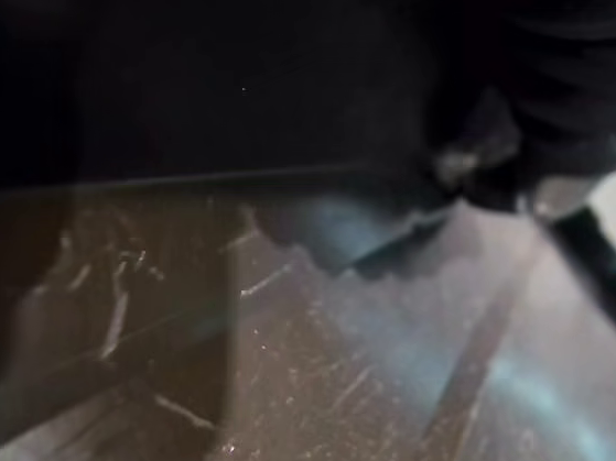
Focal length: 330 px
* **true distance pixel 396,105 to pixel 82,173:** 3 in.
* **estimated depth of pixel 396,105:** 4 in.
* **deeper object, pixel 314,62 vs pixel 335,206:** Pixel 335,206.
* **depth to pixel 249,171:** 3 in.
